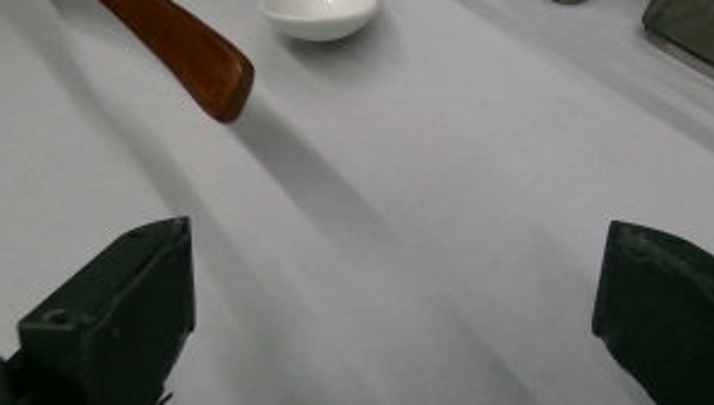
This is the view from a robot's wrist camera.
Input: What's the distance from my viewpoint to point column 207, row 216? Answer in a sentence.
Output: I'd say 14.9 cm.
Input: What distance separates point column 329, row 238 from the camera? Tell me briefly.
Output: Depth: 14.4 cm.
Input: How distant is point column 32, row 51 from point column 262, row 101? Tell me briefly.
Output: 10.1 cm or so.
